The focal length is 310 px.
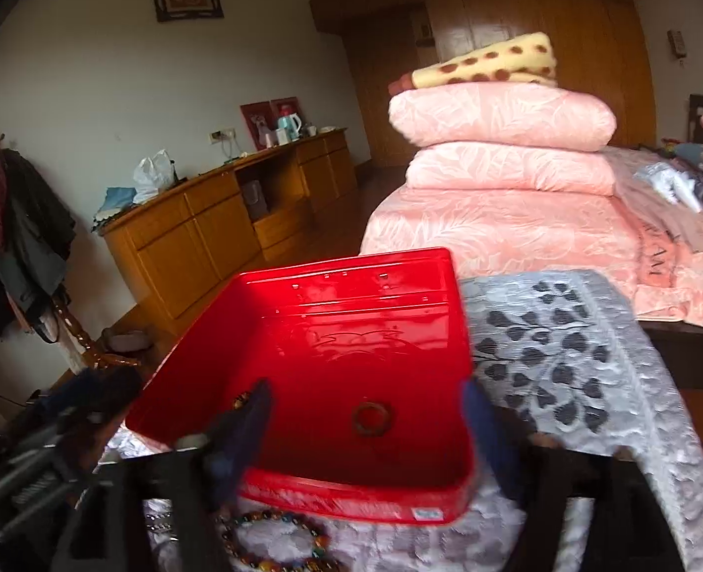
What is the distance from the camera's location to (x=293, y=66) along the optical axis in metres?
2.56

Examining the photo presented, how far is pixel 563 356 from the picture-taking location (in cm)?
21.1

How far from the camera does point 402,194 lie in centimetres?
87.4

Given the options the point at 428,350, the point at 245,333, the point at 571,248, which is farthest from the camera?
the point at 571,248

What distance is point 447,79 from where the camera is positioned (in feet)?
2.28

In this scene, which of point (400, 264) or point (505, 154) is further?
point (505, 154)

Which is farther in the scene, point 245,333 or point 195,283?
point 195,283

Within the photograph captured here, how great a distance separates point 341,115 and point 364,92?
1.877 feet

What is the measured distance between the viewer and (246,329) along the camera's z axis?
346mm

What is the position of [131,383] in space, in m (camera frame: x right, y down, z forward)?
(-0.112, 0.047, 0.118)

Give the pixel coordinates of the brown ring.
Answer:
(371, 419)

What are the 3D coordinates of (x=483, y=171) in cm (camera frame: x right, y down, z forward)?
(35.6, -31.8, 74.0)

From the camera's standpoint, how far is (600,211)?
0.56 meters

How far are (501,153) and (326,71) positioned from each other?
3302mm

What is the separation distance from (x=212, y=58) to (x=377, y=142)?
2519 millimetres

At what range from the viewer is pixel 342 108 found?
11.007 ft

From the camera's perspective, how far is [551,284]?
0.973 feet

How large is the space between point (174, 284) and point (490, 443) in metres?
1.65
